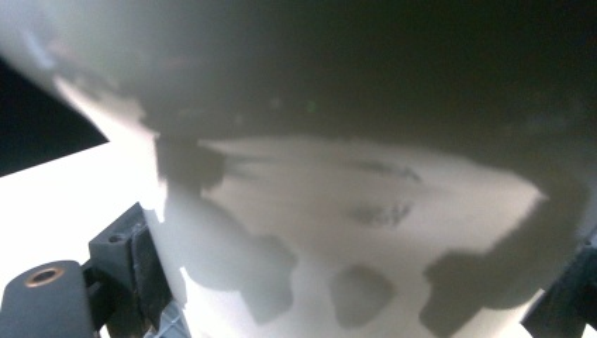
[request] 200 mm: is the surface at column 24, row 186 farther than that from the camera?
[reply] yes
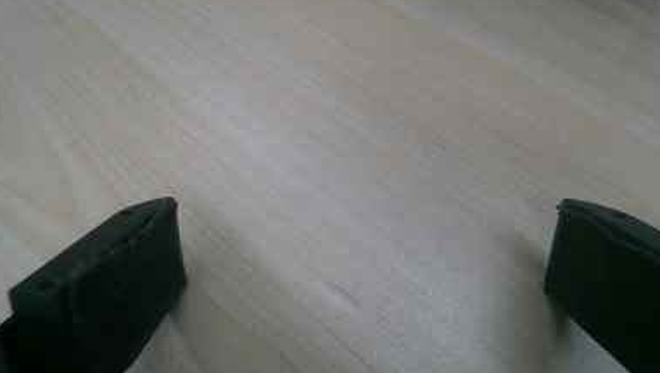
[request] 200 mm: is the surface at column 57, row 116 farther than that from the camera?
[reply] no
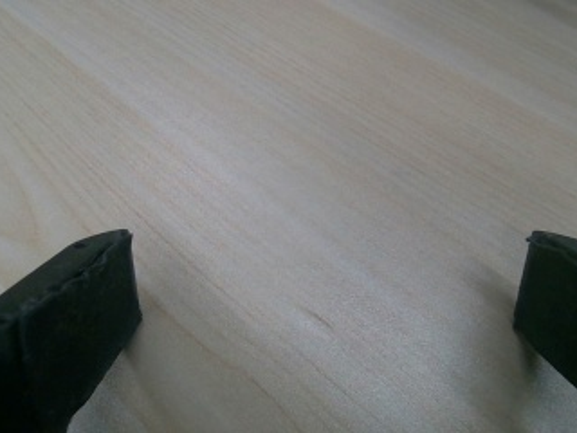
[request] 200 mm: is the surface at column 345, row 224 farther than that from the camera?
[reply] no
